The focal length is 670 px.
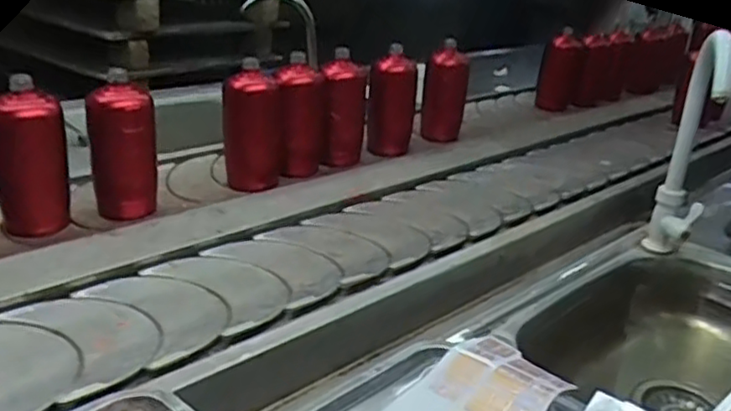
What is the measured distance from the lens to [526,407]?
0.595 m

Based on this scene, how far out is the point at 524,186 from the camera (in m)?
1.112

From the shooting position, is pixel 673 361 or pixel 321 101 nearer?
pixel 673 361

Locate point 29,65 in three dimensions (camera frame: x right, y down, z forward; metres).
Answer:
(-0.815, -0.341, 1.631)

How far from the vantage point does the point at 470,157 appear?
1250 millimetres

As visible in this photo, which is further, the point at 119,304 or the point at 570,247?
the point at 570,247

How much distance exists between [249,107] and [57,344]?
0.480m

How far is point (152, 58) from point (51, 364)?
1.387m

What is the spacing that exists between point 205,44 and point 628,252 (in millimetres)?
1249

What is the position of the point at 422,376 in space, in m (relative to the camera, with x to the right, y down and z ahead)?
(0.054, 0.160, 0.628)

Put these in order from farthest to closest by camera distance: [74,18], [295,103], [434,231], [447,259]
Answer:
1. [74,18]
2. [295,103]
3. [434,231]
4. [447,259]

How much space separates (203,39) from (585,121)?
0.994 metres

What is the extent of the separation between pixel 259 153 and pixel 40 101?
0.315m

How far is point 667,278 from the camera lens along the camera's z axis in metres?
0.945

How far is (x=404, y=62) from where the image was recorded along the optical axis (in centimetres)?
121.2

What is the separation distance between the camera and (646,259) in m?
0.959

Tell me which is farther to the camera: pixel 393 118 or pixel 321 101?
pixel 393 118

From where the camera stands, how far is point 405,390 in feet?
2.030

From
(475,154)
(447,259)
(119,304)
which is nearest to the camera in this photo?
(119,304)

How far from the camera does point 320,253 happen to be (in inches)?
32.75

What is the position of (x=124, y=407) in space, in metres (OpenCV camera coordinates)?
(-0.180, 0.150, 0.501)

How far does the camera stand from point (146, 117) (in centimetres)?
87.0

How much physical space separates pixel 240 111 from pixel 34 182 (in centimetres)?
30.5
